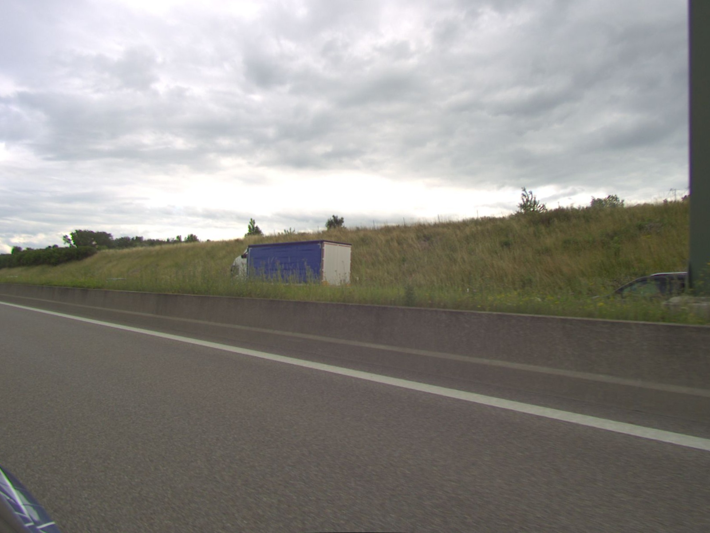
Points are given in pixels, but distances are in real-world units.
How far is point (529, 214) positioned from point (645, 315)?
42.0m

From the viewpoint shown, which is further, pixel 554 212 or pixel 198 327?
pixel 554 212

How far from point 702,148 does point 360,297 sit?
18.3 feet

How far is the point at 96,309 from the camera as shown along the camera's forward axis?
15.5 m

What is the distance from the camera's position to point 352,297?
27.6ft

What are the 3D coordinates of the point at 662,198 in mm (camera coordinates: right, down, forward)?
(25642, -5522, 36442)

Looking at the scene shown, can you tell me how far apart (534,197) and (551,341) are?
5108 centimetres

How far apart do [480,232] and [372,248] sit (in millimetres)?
20738

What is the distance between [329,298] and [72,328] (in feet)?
27.2

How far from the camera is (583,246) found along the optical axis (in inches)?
1386

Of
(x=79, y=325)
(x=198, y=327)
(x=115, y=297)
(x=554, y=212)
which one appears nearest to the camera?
(x=198, y=327)

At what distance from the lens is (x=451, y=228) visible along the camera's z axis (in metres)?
47.9

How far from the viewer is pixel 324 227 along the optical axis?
248 feet

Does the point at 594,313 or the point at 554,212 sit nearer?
the point at 594,313

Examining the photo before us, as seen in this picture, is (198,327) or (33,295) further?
(33,295)

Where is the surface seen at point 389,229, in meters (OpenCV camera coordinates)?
(4.48, -4.58, 55.93)

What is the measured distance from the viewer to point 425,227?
51.2 metres

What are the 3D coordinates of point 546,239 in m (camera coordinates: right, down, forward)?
(16.91, -2.35, 38.63)

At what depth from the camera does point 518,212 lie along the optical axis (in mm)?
53234

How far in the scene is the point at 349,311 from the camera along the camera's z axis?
24.8 ft

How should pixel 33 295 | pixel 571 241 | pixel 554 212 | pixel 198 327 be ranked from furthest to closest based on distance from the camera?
pixel 554 212 > pixel 571 241 > pixel 33 295 > pixel 198 327

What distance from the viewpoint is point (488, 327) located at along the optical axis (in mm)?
5798

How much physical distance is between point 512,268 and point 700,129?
31219 mm
